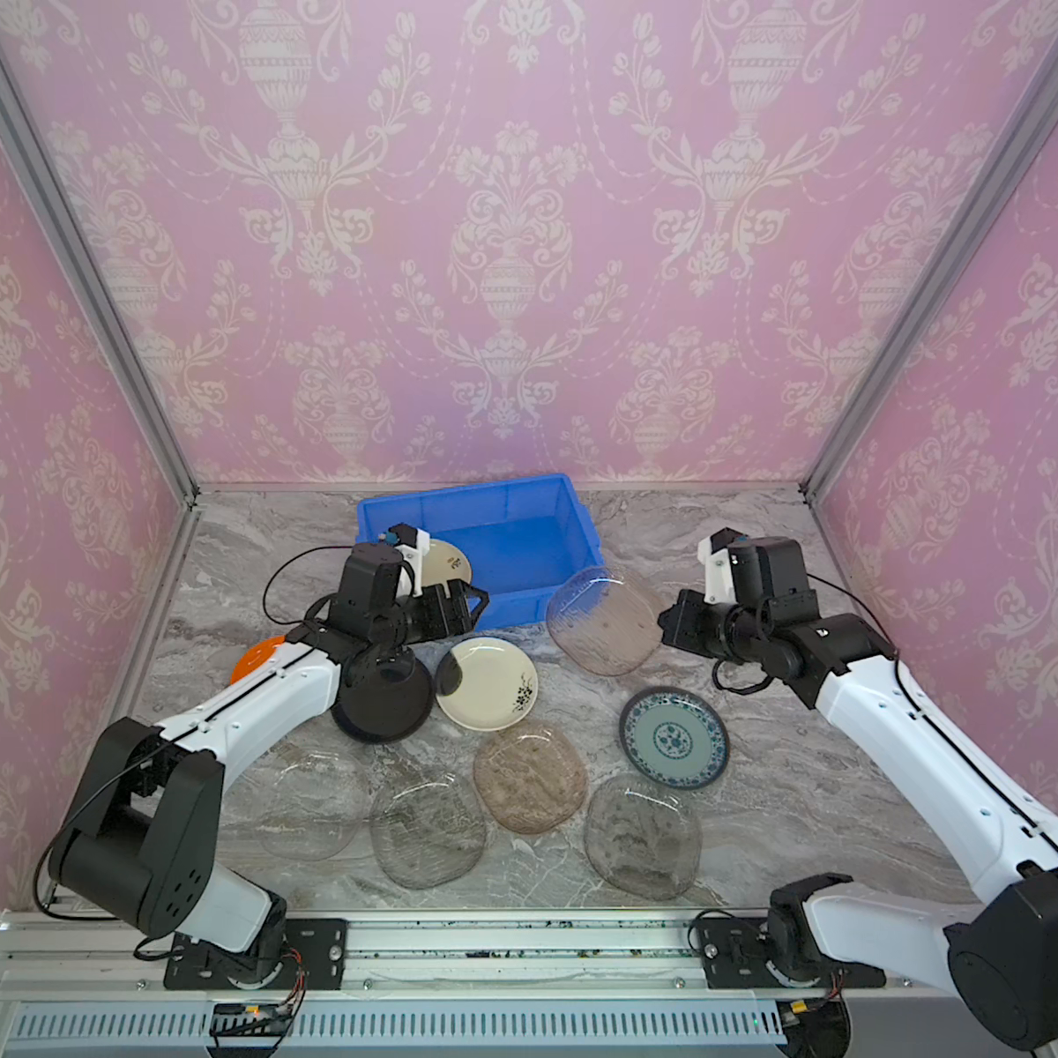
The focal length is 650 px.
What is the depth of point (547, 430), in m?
1.17
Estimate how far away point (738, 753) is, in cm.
90.9
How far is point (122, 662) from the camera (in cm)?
106.3
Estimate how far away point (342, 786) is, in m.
0.88
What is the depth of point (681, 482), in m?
1.27
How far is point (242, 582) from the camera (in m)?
1.11
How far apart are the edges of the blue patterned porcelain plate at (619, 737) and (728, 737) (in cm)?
15.1
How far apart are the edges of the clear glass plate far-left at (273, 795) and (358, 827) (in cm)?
12.3
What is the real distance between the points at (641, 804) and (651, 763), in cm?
5.7
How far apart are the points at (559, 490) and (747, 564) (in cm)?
52.5
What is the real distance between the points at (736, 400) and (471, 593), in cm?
63.2
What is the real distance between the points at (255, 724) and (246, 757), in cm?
2.7
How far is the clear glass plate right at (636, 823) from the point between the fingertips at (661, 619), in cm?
26.8
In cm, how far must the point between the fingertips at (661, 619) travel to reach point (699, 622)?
10.8
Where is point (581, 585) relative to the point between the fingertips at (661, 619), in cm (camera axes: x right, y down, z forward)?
-9.5, -4.0, 3.9
